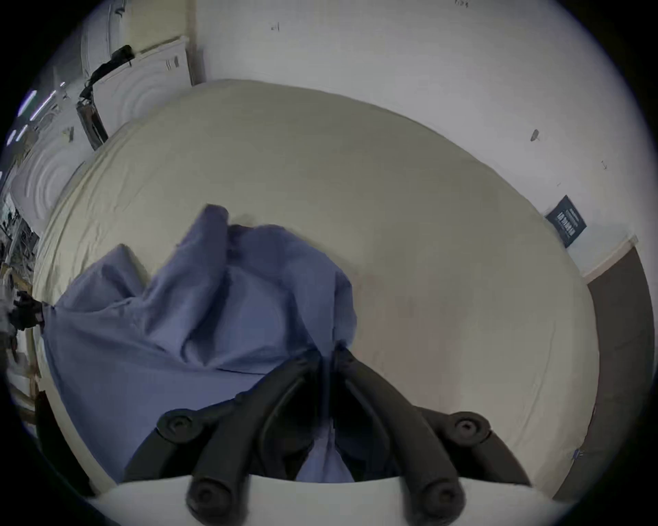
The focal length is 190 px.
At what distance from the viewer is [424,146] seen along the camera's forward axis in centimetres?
34.5

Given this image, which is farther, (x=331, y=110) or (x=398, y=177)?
(x=331, y=110)

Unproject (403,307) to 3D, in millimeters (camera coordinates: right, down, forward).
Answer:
(68, 40, 168)

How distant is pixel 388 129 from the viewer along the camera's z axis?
357mm

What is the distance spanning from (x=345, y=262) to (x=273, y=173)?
0.506 feet

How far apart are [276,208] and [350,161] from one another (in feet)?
0.46

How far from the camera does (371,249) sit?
19.3 centimetres

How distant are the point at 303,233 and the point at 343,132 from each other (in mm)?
254

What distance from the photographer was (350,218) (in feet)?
0.68

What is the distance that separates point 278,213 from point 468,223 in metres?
0.27

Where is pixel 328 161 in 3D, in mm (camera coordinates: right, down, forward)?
(-1, -147, 257)

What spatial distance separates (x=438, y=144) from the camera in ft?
1.23

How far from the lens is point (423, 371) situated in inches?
5.56

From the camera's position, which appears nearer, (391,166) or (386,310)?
(386,310)

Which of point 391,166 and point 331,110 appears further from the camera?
point 331,110

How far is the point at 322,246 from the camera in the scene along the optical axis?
0.19m

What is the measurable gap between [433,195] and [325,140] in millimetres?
197

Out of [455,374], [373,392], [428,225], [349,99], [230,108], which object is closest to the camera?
[373,392]

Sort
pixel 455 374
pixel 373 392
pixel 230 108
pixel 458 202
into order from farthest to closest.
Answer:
pixel 230 108
pixel 458 202
pixel 455 374
pixel 373 392

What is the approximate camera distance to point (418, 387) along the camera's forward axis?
13.4 cm

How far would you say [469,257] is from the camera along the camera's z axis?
207 millimetres

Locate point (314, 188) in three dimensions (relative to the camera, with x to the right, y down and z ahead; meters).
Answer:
(-0.017, -0.091, 0.225)
